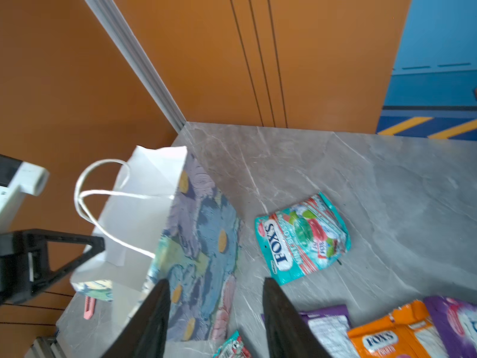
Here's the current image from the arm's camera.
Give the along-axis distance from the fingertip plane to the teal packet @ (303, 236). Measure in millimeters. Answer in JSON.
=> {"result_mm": 229}
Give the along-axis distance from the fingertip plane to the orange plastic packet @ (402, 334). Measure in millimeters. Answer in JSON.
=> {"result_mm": 87}
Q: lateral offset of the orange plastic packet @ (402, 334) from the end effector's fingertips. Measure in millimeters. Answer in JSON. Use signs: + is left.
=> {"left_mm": -256}
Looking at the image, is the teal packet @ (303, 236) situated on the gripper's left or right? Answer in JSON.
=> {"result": "right"}
